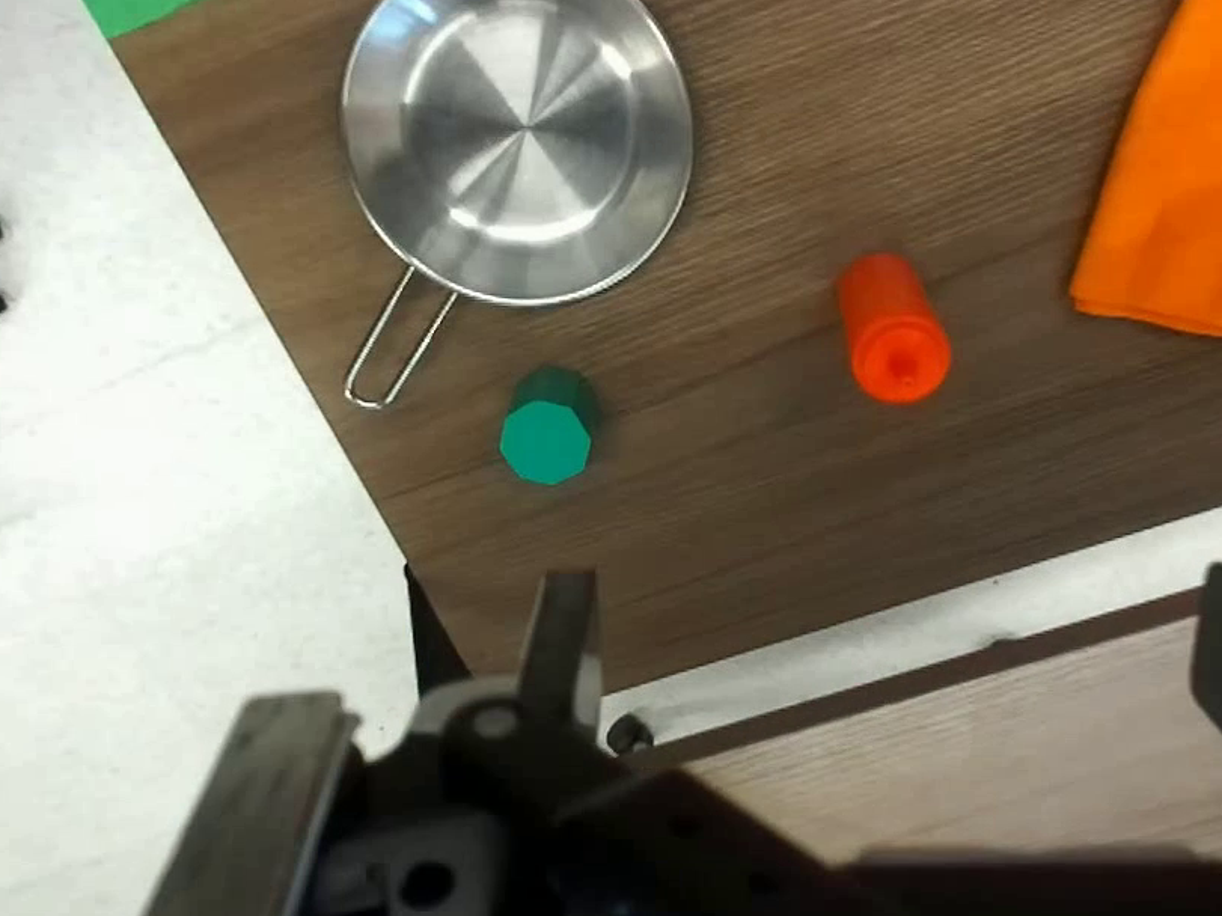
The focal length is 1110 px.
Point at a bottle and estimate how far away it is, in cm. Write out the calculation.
Pixel: (892, 330)
Endpoints: (845, 337), (938, 319)
Size in pixels = sqrt((938 - 845)**2 + (337 - 319)**2) = 95 px
Actual size ~ 3.5 cm
Distance = focal length * actual size / size in pixels = 1110 * 3.5 / 95 = 40.9 cm
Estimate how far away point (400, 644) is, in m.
1.426
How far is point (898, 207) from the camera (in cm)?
46.2
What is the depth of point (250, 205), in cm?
46.3
